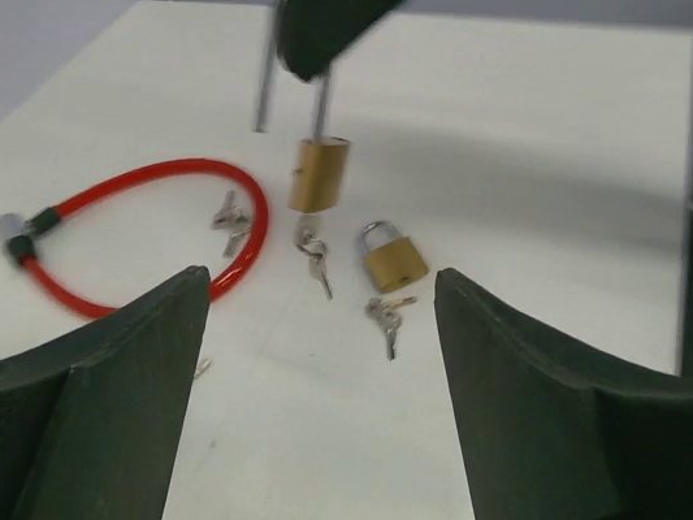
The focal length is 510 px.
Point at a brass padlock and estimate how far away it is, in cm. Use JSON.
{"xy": [397, 265], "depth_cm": 35.2}
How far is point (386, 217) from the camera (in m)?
0.397
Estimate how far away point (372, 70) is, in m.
0.524
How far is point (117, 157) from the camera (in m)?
0.503
